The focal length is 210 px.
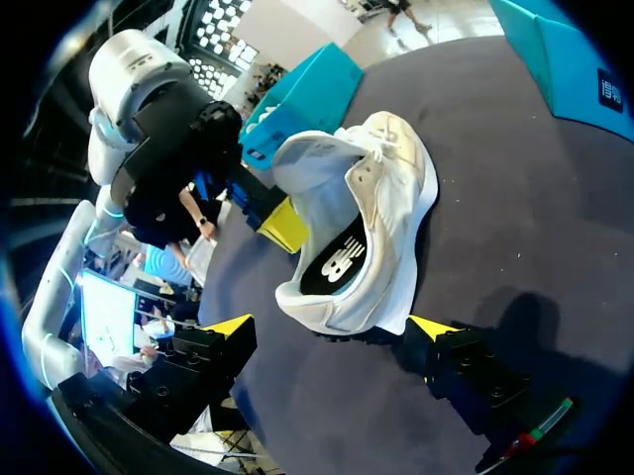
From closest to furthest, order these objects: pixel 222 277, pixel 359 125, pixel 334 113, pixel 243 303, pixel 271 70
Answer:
pixel 359 125, pixel 334 113, pixel 243 303, pixel 222 277, pixel 271 70

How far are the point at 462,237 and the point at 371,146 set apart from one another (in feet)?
0.404

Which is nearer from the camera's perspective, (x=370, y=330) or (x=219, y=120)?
(x=219, y=120)

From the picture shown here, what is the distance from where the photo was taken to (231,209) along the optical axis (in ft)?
2.582

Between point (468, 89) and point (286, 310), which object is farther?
point (468, 89)

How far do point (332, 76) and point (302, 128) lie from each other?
0.551 ft

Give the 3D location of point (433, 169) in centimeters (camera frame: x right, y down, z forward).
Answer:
(11.9, -8.6, 21.1)

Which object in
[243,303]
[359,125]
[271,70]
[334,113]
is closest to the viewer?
[359,125]

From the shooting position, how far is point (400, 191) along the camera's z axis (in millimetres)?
181

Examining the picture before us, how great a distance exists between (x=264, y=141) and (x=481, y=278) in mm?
521

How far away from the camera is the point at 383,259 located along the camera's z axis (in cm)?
15.3

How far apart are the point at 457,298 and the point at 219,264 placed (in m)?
0.737

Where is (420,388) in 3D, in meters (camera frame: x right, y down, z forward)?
(0.087, 0.140, 0.152)

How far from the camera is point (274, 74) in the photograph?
5.220 metres

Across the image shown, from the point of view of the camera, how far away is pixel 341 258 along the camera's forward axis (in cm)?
17.6

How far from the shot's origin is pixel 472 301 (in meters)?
0.152

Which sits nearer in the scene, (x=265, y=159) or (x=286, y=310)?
(x=286, y=310)

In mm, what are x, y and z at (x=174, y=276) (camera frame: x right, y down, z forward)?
(-2359, 505, 2484)

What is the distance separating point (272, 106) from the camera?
64.3 centimetres

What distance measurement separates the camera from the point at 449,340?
0.066m

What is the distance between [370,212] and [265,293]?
312mm

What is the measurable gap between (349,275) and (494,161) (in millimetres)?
205

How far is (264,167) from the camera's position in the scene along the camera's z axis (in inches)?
24.64
